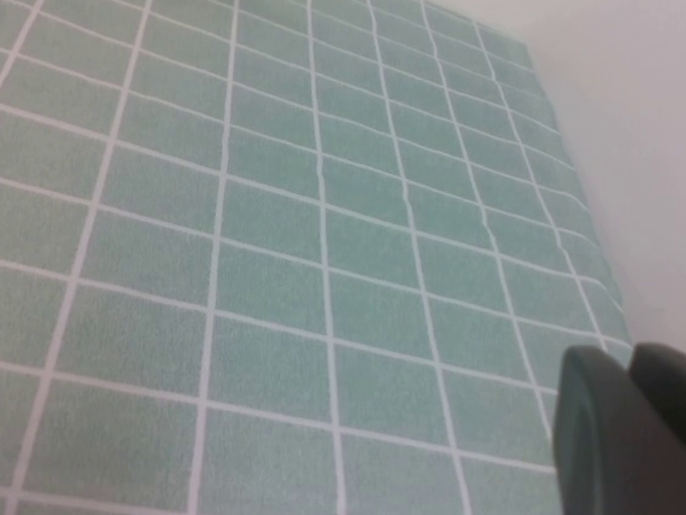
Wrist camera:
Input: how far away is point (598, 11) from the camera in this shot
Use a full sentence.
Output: Point (598, 11) lies at roughly 55.8 centimetres from the camera.
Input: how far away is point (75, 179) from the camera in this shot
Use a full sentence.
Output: Point (75, 179) lies at roughly 27.7 centimetres from the camera.
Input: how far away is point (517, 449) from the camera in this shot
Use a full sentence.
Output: Point (517, 449) lies at roughly 29.5 centimetres from the camera.
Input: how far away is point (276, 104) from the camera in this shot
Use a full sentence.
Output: Point (276, 104) lies at roughly 38.9 centimetres from the camera.
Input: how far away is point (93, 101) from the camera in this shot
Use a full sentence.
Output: Point (93, 101) lies at roughly 31.4 centimetres from the camera.
